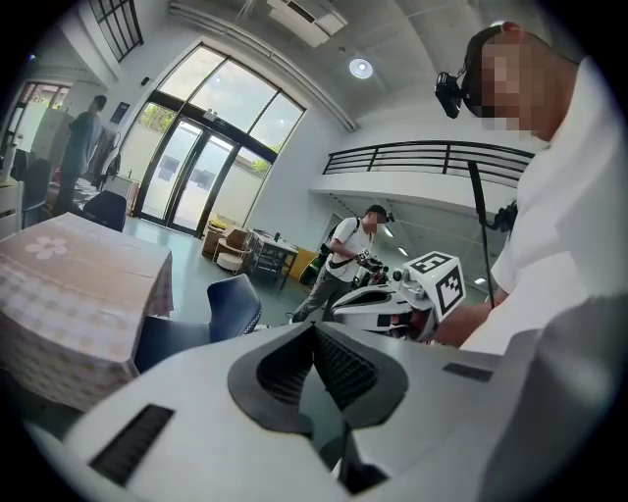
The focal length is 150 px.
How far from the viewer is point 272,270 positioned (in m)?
3.000

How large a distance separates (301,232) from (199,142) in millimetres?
3513

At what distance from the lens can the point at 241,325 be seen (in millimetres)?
485

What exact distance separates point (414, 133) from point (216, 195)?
15.121ft

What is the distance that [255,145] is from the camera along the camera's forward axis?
3.082 meters

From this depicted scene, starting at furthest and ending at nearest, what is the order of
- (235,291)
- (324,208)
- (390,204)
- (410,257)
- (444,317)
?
(410,257) > (324,208) > (390,204) > (235,291) > (444,317)

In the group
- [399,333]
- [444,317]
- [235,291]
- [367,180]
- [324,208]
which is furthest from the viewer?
[324,208]

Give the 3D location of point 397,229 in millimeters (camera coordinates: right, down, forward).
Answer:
(2613, -650, 4187)

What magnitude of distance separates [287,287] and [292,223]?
6.268ft

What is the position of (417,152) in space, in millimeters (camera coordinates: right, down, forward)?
(1989, -1881, 2172)

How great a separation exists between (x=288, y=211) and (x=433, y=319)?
4.070 meters

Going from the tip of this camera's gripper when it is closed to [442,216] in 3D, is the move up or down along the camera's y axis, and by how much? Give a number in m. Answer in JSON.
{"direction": "up", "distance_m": 0.751}

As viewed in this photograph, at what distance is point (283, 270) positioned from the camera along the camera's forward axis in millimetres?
3434

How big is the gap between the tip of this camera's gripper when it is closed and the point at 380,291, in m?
0.131

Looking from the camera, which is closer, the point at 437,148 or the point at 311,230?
the point at 437,148

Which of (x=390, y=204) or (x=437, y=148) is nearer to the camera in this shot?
(x=437, y=148)

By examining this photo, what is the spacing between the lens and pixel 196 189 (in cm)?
274.9

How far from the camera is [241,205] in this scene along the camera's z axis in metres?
3.481

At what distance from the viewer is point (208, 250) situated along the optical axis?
2.495 meters

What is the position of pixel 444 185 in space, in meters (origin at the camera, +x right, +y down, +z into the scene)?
(1.918, -0.957, 1.652)

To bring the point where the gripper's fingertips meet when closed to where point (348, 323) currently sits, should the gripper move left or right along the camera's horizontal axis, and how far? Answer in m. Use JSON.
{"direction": "right", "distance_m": 0.037}

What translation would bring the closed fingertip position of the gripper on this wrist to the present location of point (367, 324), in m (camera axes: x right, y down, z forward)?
(0.061, 0.039, 0.060)

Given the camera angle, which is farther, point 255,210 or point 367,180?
point 255,210

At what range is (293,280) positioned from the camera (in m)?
3.628

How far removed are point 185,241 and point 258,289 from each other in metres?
1.940

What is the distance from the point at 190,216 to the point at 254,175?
185.5 centimetres

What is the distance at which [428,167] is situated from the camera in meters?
2.011
